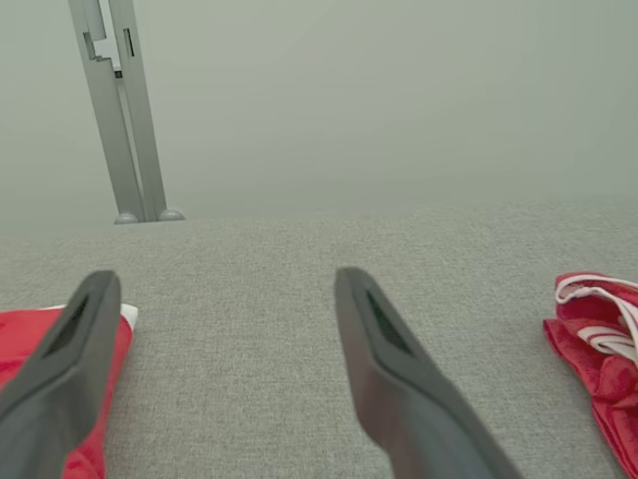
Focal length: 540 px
> Which one is closer to the lens, the surface at (x=458, y=133) or the surface at (x=442, y=297), in this image?
The surface at (x=442, y=297)
> How far is the surface at (x=218, y=397) from me, looking through this camera?
27.8 cm
> Compute the norm of the vector from the surface at (x=458, y=133) to the surface at (x=381, y=175).
11.2 cm
> what's the real distance the surface at (x=442, y=297) to the surface at (x=603, y=249)
14.1 cm
> What distance is there between the surface at (x=311, y=225) and the surface at (x=581, y=175)?
51.6 cm
